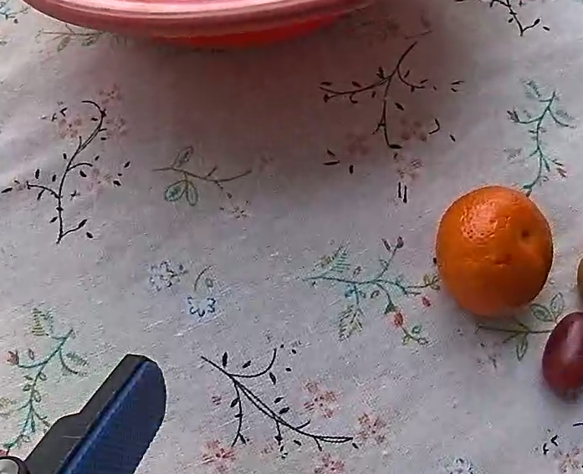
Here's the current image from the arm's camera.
The red colander located at [257, 18] lies at roughly 128 millimetres from the camera.
The segment joining the spot at pixel [493, 376] and the red colander located at [257, 18] has a length of 130 millimetres.
Between the spot at pixel [54, 455] and the spot at pixel [550, 376], the one more in the foreground is the spot at pixel [54, 455].
Weighing the mandarin located at [493, 249] against the spot at pixel [247, 293] for camera distance, the nearer is the mandarin located at [493, 249].
The spot at pixel [242, 126] has a depth from the camera of 182 millimetres.
